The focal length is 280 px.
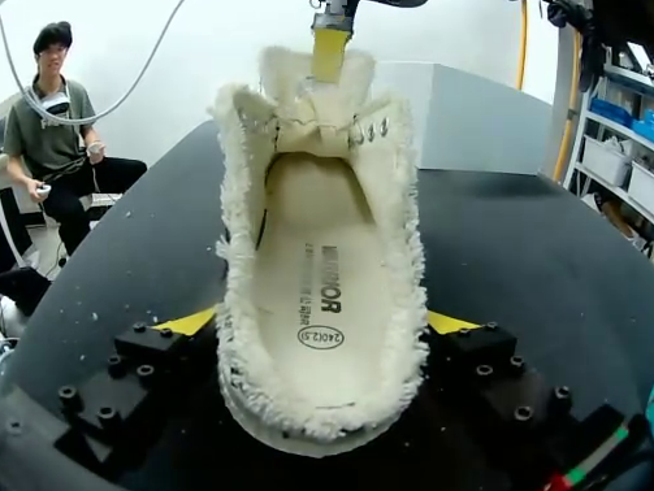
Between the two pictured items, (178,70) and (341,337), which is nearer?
(341,337)

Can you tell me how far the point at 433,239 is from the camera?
20.3cm

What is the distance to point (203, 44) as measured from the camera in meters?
1.059

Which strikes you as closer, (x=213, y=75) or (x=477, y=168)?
(x=477, y=168)

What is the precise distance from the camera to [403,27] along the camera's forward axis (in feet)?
3.810

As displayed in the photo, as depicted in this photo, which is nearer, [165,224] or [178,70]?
[165,224]

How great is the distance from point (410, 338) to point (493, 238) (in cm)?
17.6

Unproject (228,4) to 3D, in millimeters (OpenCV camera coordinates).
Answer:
(-519, -1253, 945)

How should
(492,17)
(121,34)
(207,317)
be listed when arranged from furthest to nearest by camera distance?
(492,17) > (121,34) > (207,317)

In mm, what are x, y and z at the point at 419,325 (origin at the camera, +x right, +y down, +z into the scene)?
(31, 27, 86)

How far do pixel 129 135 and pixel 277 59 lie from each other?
168.2 centimetres

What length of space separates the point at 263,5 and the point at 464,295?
1589mm

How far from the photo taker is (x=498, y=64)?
1.307 m

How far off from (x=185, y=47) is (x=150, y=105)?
0.400m

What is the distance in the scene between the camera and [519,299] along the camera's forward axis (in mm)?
148

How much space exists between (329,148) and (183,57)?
1507 mm

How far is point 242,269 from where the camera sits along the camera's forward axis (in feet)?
0.296

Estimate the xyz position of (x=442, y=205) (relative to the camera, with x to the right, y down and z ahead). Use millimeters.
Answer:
(115, -37, 253)

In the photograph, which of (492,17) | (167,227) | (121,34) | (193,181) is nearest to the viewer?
(167,227)

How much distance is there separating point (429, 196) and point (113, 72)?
5.830 feet

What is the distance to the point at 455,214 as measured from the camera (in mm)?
240

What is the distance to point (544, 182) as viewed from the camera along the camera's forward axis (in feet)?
1.207

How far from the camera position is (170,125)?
1291 mm
